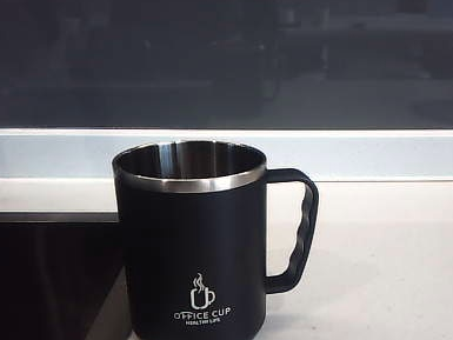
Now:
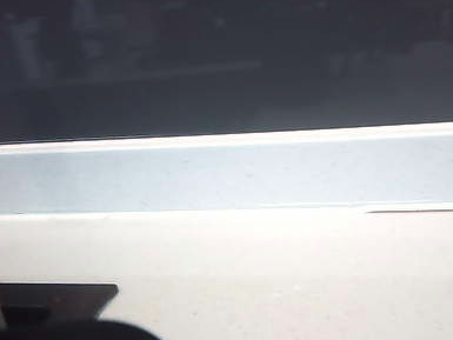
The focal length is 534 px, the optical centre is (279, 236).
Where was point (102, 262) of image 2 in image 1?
hidden
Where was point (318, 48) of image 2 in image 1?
[284, 81]
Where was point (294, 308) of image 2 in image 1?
[285, 223]
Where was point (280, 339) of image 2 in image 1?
[282, 234]
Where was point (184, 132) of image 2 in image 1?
[193, 127]
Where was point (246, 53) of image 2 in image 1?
[239, 80]
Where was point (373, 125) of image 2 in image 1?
[314, 129]
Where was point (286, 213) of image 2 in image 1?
hidden
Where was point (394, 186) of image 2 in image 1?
[327, 166]
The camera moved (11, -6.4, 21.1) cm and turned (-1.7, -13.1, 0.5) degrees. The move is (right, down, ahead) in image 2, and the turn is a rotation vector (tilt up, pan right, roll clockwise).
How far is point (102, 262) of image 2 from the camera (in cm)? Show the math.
Same point in image 1: hidden, so can't triangulate
Depth by eye ≈ 33.7 cm
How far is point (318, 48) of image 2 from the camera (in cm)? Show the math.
Same point in image 1: (284, 81)
Lens distortion: small
Without the rotation = (284, 81) rotated by (1.7, 13.1, -0.5) degrees = (408, 58)
Shift in x = 408 − 318 = 90 px
Pixels from centre = 408 − 279 = 129 px
Depth = (focal length × move right − pixels from centre × move ahead) ÷ shift = (534 × 11 − 129 × 21.1) ÷ 90 = (5874 − 2721.9) ÷ 90 = 3152.1 ÷ 90 = 35.0 cm
